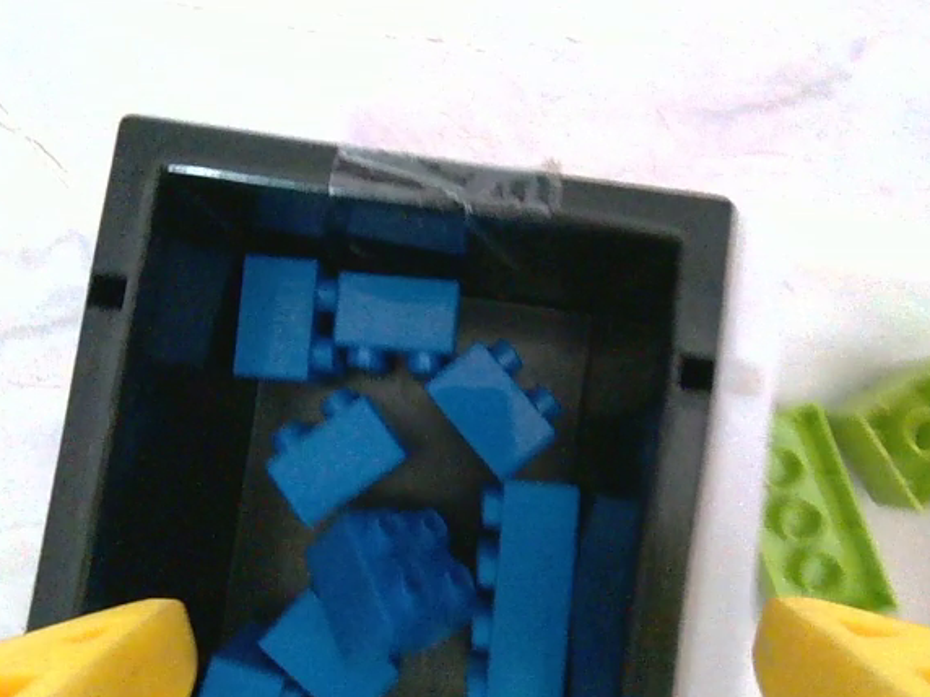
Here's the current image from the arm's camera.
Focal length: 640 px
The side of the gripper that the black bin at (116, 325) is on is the left.
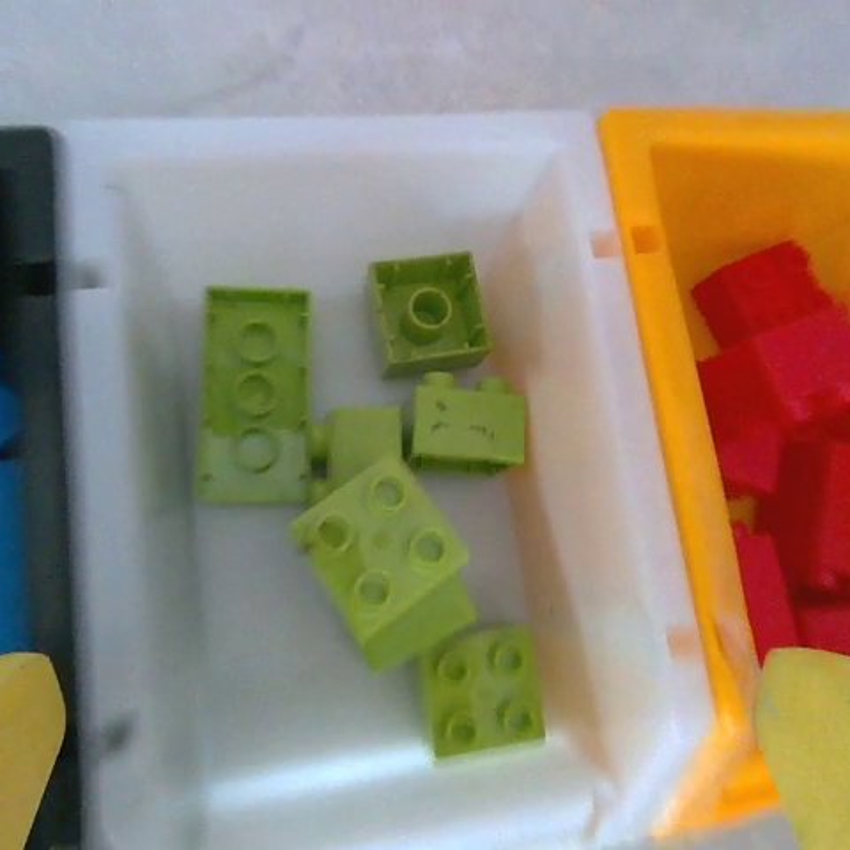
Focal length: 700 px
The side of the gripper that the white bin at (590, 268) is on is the right.
